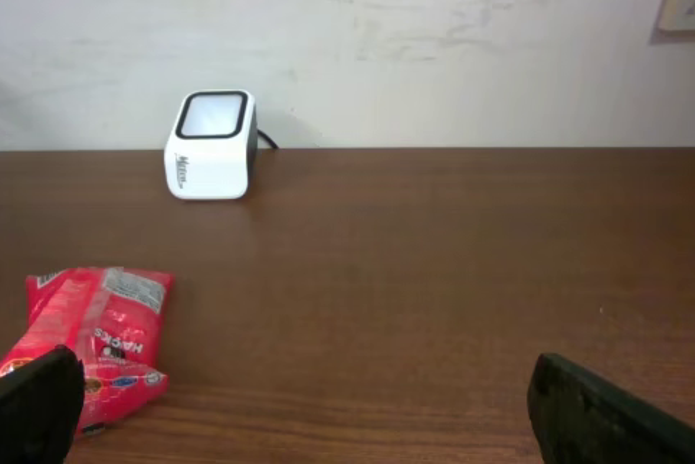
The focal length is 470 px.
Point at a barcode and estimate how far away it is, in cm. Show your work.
Location: (127, 284)
Edges: (106, 275), (161, 299)
Apparent span = √((161 - 106)² + (299 - 275)²) = 60 px
Physical span ≈ 4.3 cm
Distance from the camera = focal length · physical span / apparent span = 470 · 4.3 / 60 = 33.7 cm
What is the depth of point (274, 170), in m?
0.576
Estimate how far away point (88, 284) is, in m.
0.323
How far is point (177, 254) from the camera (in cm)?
42.9
